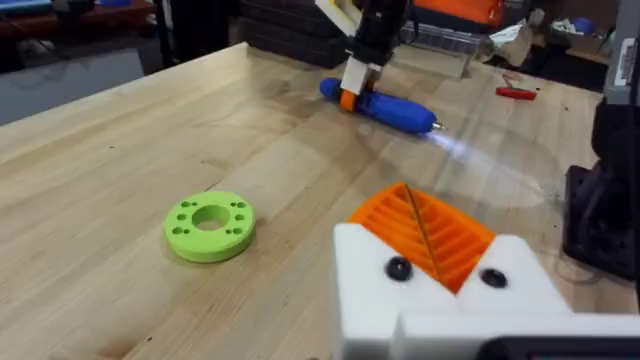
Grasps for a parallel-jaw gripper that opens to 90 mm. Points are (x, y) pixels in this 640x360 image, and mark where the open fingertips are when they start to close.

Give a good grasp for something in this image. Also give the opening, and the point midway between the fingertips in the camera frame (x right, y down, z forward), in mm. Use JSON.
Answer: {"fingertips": [[161, 220], [215, 227]], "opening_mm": 58, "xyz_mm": [-135, 43, 383]}

